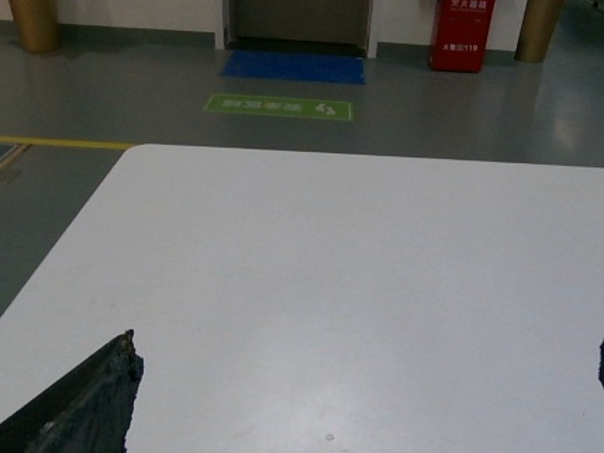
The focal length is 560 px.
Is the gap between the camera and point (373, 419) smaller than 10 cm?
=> No.
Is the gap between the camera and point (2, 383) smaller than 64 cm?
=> Yes.
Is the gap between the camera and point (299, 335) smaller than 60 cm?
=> Yes.
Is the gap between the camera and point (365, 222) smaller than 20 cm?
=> No.
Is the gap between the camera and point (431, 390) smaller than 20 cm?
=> No.
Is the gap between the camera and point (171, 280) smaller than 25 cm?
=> No.
